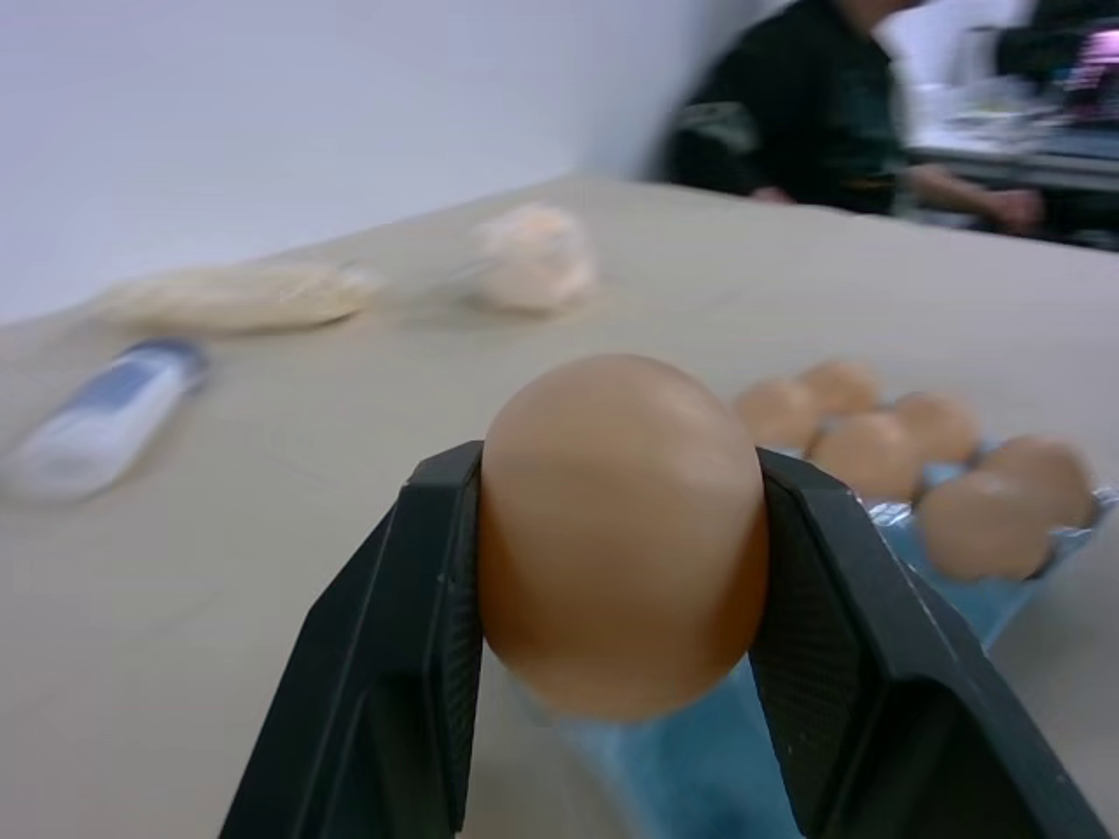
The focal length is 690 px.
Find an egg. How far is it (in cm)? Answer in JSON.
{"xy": [623, 542], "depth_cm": 7.8}
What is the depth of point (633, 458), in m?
0.081
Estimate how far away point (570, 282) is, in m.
0.529
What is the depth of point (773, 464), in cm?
9.0
